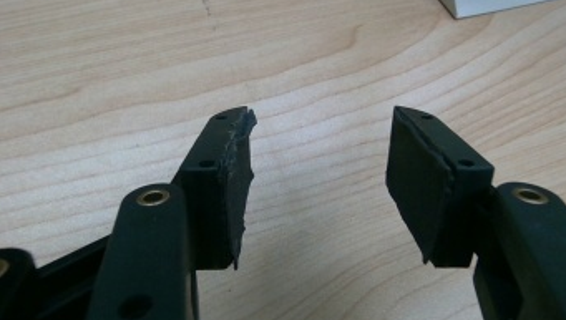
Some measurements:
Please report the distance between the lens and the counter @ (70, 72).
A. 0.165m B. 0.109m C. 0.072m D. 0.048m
A
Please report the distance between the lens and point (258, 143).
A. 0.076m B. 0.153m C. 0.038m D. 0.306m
B
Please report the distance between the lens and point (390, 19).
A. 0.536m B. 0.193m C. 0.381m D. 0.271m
B
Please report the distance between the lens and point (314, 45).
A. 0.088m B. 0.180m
B
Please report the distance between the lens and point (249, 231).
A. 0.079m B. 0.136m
B
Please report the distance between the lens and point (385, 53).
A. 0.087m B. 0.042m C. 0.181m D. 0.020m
C
